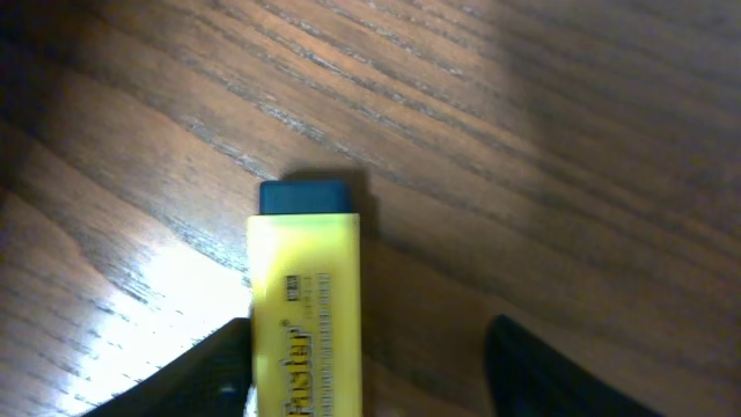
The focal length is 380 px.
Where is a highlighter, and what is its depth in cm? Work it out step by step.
Pixel: (302, 231)
Edges: (254, 299), (359, 298)
Span in the image = √((359 − 254)² + (299 − 298)²) = 105 px
True span ≈ 2.5 cm
Distance = focal length × true span / span in the image = 380 × 2.5 / 105 = 9.0 cm
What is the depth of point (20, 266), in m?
0.10
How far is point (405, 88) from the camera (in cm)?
10.6
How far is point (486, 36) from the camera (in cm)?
10.6
